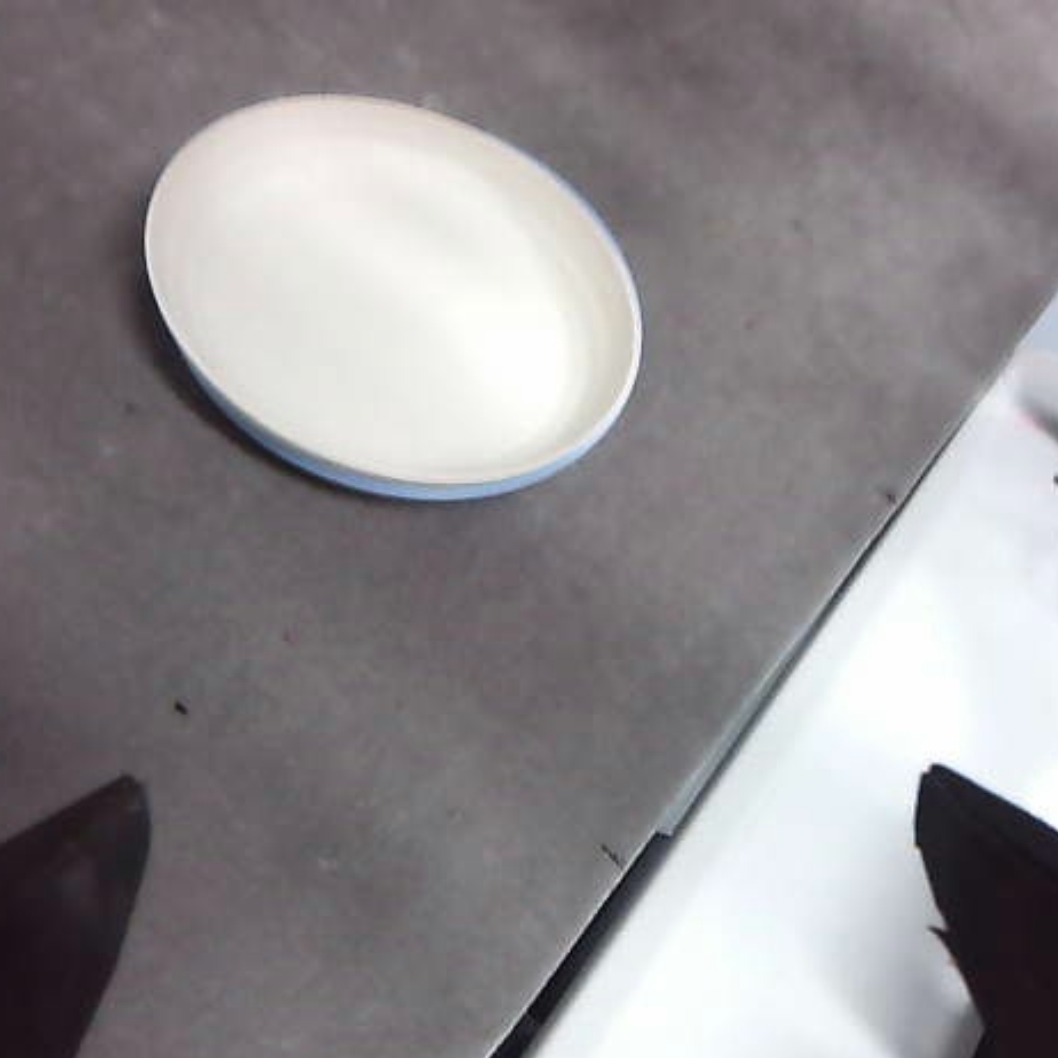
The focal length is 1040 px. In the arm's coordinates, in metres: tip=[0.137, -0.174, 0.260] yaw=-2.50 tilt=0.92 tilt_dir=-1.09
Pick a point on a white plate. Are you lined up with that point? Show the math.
White plate: at (385, 287)
Spot straight below the gripper: (383, 1044)
Error right in the image ≈ -0.022 m
Error up in the image ≈ 0.296 m
Image right, in the arm's axes = (cos(yaw), sin(yaw)) = (cos(-2.50), sin(-2.50)) = (-0.801, -0.598)
Image up, in the arm's axes = (-sin(yaw), cos(yaw)) = (0.598, -0.801)
Move = error right * image right + error up * image up = -0.022 * (-0.801, -0.598) + 0.296 * (0.598, -0.801) = (0.195, -0.224) m
Target = tip + move = (0.137, -0.174) + (0.195, -0.224) = (0.332, -0.398) m
Distance to move = sqrt(0.195^2 + (-0.224)^2) = 0.297 m
Lined up (within 0.02 m)? 0.297 >= 0.02, so no
